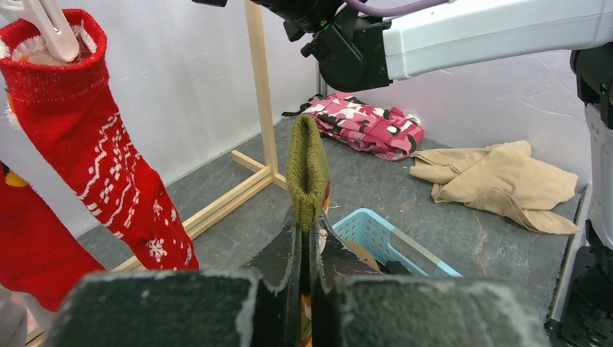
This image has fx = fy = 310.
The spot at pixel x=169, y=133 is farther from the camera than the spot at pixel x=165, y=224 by 44 centimeters.
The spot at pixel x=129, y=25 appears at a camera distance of 55 centimeters.
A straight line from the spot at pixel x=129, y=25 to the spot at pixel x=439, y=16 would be 53 centimeters long.
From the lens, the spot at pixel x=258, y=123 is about 87 centimeters away.
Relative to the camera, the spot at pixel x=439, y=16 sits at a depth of 26 centimeters.
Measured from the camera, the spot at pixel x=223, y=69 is 72 centimeters away.
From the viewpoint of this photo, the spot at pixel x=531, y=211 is 59 centimeters away.
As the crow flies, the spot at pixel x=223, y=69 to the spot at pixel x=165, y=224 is 57 centimeters.
